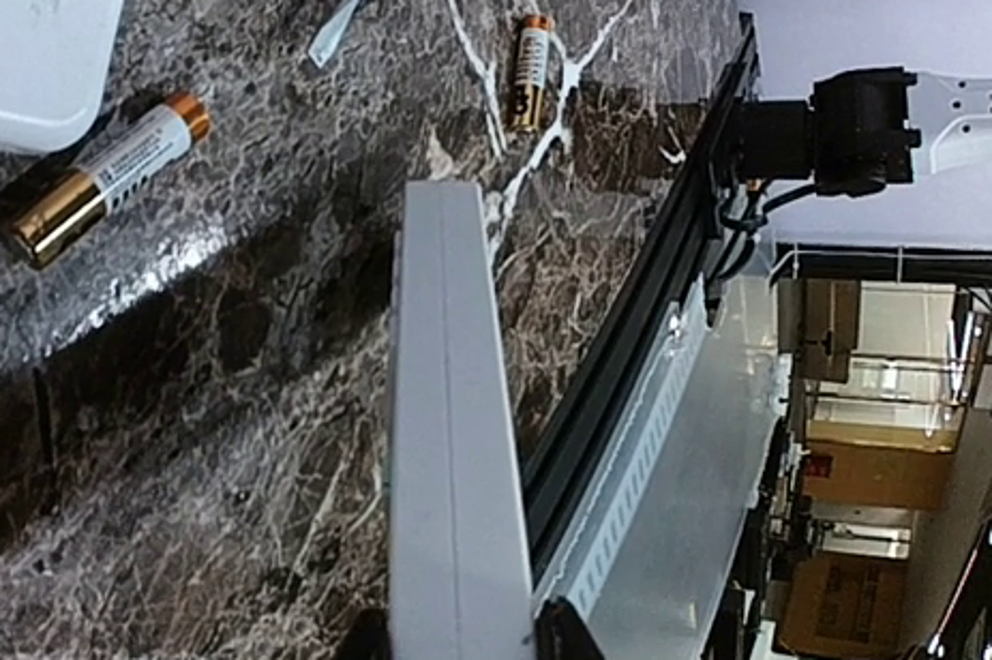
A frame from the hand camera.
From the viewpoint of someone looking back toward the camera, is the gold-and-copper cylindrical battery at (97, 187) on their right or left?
right

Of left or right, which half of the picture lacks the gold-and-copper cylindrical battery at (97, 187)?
right

